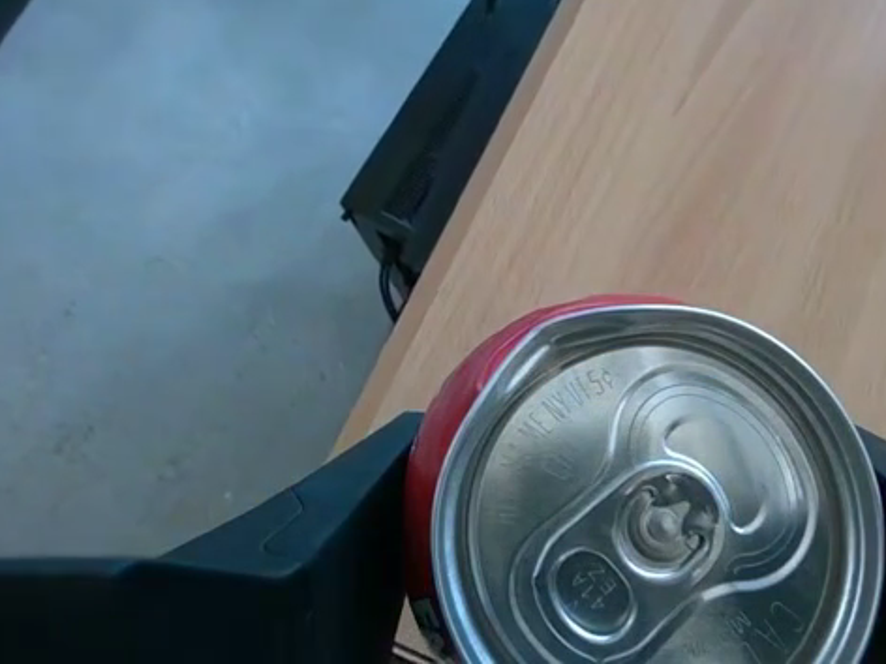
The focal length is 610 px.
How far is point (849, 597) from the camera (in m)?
0.07
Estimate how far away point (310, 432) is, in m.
1.11
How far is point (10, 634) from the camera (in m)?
0.04
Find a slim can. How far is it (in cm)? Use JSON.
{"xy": [644, 516], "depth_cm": 7.3}
